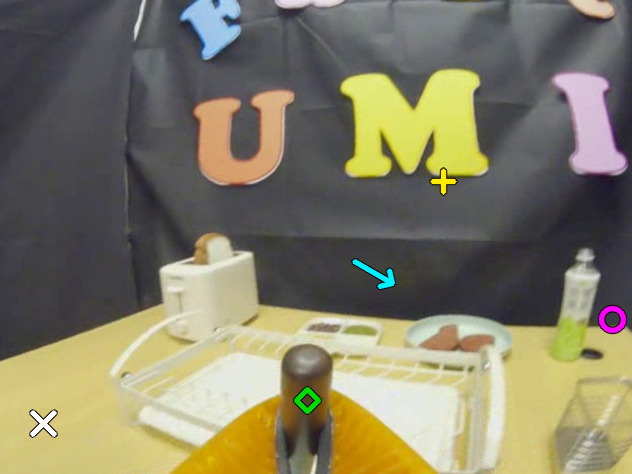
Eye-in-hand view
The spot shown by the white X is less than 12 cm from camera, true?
No
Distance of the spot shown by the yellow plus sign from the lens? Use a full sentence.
The photo places the spot shown by the yellow plus sign at a depth of 82.0 cm.
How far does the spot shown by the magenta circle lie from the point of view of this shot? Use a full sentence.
The spot shown by the magenta circle sits 68.4 cm from the camera.
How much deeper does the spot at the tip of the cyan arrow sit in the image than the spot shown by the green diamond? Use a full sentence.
The distance from the camera to the spot at the tip of the cyan arrow exceeds that to the spot shown by the green diamond by 78.1 cm.
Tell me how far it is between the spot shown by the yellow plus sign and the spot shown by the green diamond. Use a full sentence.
A straight line from the spot shown by the yellow plus sign to the spot shown by the green diamond would be 81.0 cm long.
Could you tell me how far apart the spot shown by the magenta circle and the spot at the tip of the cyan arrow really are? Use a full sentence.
From the spot shown by the magenta circle to the spot at the tip of the cyan arrow it is 62.1 cm.
